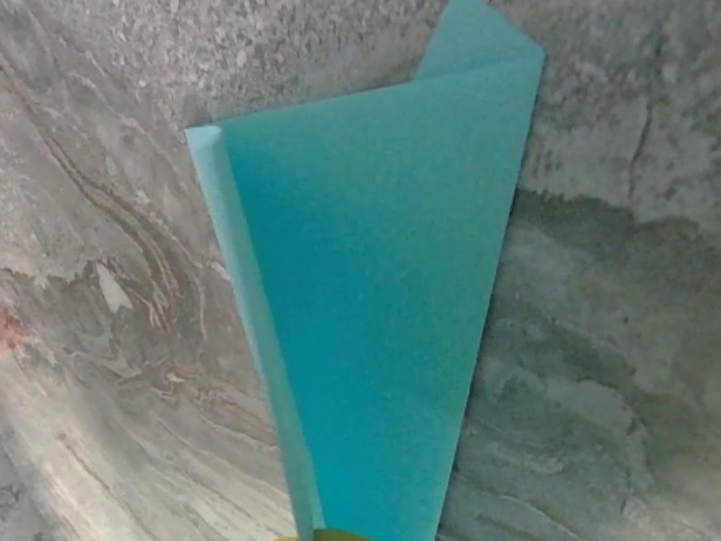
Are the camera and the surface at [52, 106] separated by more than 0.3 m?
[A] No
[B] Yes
A

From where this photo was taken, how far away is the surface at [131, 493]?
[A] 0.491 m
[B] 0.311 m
B

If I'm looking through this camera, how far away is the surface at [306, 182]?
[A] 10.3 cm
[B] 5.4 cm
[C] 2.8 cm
A

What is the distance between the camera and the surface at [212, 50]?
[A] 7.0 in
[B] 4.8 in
B

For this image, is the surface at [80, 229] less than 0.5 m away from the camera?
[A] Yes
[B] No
A

